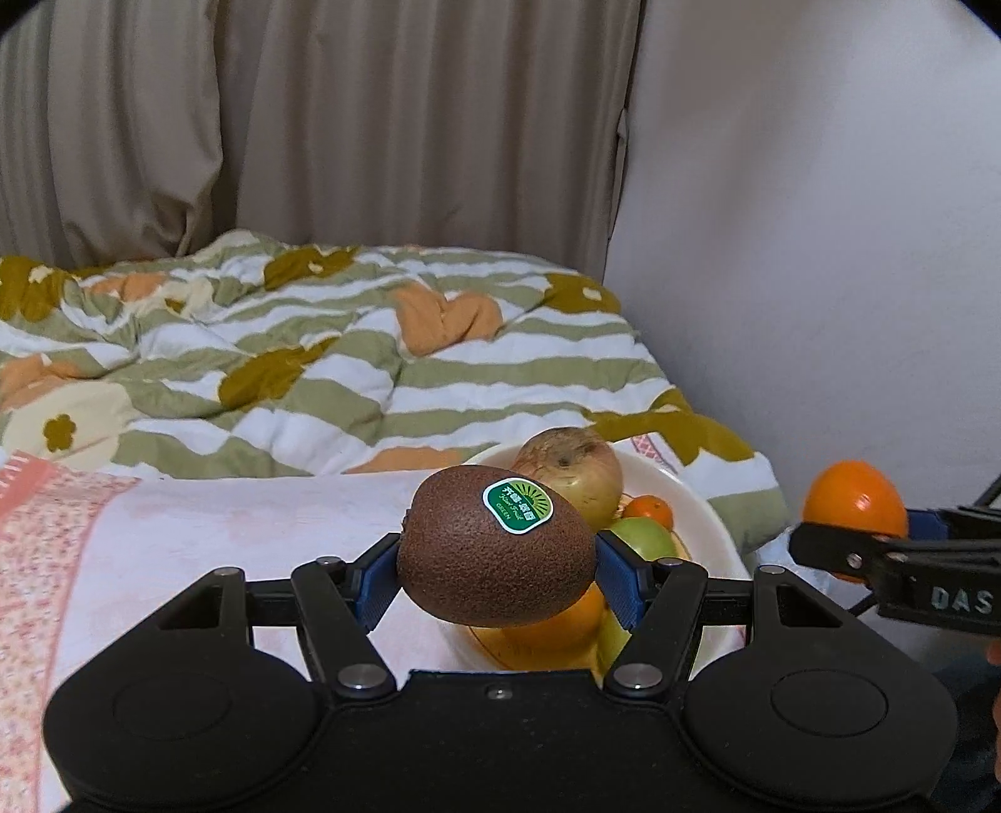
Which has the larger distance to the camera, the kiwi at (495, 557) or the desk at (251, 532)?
the desk
